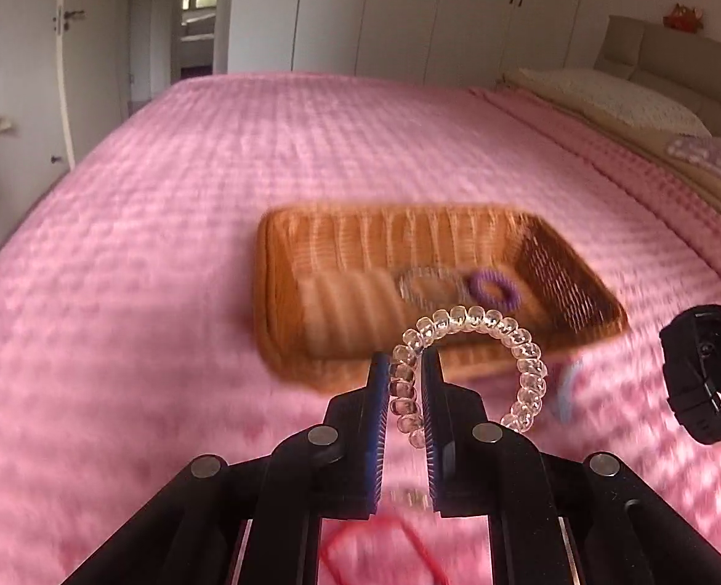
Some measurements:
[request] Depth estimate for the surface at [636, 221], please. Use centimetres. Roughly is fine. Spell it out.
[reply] Fifty-seven centimetres.
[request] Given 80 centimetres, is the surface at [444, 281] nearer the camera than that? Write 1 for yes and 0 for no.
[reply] 1
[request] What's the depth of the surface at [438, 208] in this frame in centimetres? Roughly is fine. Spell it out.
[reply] Thirty-seven centimetres.
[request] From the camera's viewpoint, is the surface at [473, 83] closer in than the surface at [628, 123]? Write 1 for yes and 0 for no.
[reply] 0
